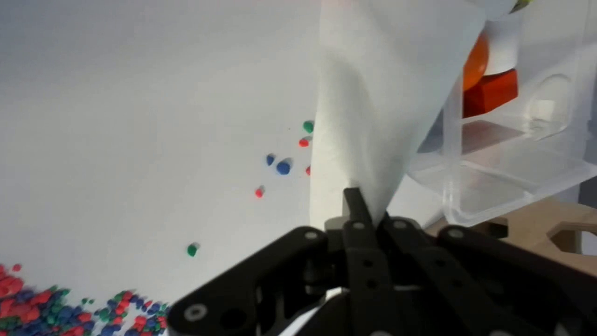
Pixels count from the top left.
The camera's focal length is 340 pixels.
Query: Does the white sheet near x=368, y=107 appear deeper in the image than the surface at x=176, y=66? If it isn't there, say "unknown".
Result: no
Query: Depth check: which is nearer the camera, the surface at x=494, y=244 or the surface at x=513, y=197?
Result: surface at x=494, y=244
